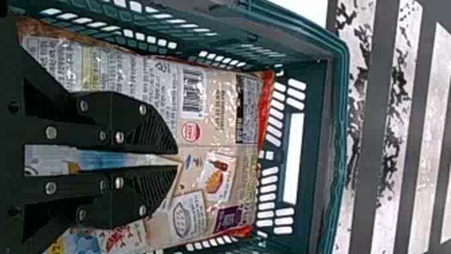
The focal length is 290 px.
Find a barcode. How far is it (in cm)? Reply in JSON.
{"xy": [193, 85], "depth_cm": 22.6}
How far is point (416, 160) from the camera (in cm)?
265.2
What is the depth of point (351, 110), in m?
1.863
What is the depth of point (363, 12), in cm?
182.3
